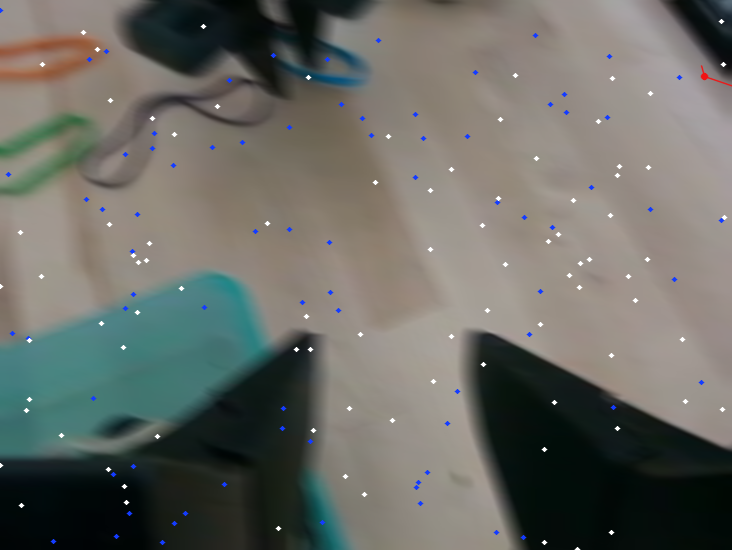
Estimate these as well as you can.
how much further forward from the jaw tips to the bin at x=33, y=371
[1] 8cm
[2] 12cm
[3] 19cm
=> 2
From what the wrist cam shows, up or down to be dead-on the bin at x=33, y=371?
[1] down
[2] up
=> 1
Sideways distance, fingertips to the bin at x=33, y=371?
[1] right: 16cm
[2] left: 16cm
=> 2
